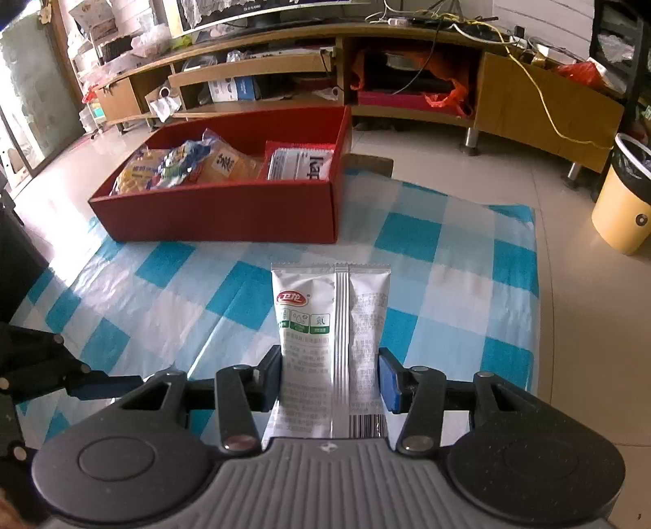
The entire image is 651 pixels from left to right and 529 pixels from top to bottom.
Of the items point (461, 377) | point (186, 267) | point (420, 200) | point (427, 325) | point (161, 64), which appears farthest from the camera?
point (161, 64)

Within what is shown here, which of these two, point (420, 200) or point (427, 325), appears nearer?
point (427, 325)

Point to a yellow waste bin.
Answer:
(622, 203)

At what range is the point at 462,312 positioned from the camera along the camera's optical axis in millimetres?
224

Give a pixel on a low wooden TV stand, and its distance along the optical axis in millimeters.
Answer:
(407,73), 731 millimeters

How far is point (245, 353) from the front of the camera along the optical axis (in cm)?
22.0

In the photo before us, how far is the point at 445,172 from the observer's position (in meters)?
0.784

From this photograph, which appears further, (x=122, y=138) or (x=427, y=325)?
(x=122, y=138)

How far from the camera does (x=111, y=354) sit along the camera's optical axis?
22.6 cm

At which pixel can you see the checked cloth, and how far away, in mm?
(162,301), 254 mm

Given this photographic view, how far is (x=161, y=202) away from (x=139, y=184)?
58 mm

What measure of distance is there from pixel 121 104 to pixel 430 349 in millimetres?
1811

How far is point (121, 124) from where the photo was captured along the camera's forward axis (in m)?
1.350

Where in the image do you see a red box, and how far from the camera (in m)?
(228,215), 0.258 m

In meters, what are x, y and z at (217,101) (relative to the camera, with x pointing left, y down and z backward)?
(0.453, -0.743, -1.017)

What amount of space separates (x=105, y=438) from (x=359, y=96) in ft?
3.144

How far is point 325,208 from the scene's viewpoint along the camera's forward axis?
24.2 cm

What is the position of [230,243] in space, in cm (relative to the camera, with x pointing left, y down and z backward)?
(9.6, -3.9, -28.7)

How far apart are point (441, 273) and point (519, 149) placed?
958mm

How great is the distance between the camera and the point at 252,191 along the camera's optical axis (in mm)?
233

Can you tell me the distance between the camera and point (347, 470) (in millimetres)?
49

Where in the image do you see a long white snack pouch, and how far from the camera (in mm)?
(329, 321), 145 mm
